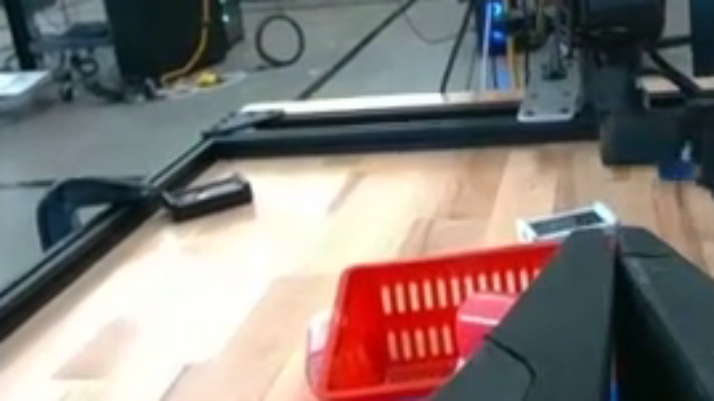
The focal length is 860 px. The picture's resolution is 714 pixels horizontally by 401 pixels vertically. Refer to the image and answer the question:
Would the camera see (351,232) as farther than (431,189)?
No

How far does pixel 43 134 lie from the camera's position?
12.823 feet

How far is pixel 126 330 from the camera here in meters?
0.553

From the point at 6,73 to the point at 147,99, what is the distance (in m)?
0.751

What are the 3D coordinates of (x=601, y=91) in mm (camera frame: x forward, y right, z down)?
(713, 209, -93)

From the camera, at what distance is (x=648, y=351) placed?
8.1 centimetres

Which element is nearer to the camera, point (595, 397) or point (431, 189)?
point (595, 397)

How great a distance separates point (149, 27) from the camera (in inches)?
165.79

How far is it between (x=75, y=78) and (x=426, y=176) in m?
3.968

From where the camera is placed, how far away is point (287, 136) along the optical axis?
81.1 cm

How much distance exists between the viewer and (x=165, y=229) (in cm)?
68.8

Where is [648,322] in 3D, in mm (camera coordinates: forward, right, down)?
(80, 28, 12)

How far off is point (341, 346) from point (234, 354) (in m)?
0.120

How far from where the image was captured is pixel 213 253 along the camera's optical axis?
0.633 metres

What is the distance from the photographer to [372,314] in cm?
44.3

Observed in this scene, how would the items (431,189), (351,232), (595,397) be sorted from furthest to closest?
1. (431,189)
2. (351,232)
3. (595,397)

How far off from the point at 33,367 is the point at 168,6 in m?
3.897

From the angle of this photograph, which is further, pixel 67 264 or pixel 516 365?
pixel 67 264

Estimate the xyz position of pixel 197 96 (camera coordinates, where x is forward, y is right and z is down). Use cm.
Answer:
(408.4, -69.5, -47.8)

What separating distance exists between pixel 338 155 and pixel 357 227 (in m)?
0.157

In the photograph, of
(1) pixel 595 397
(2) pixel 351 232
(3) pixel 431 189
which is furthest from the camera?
(3) pixel 431 189

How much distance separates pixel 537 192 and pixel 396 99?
253 millimetres

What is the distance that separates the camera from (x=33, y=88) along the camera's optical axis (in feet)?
13.812
